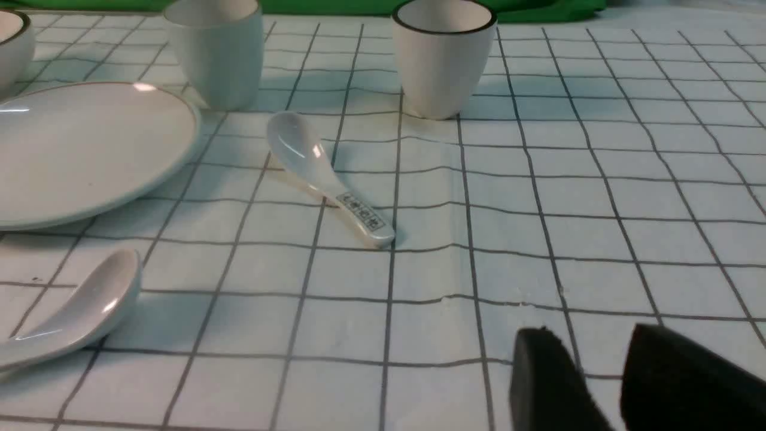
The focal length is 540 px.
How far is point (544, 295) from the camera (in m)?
0.31
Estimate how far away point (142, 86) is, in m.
0.44
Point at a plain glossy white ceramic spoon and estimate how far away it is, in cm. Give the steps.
Pixel: (84, 312)
Edges: (11, 372), (141, 267)
Size in the image = √((141 − 11)² + (372 − 267)²) = 167 px
Physical size ≈ 8.0 cm
Distance = focal length × physical size ÷ size in the image = 540 × 8.0 ÷ 167 = 25.9 cm
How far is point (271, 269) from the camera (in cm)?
32.1
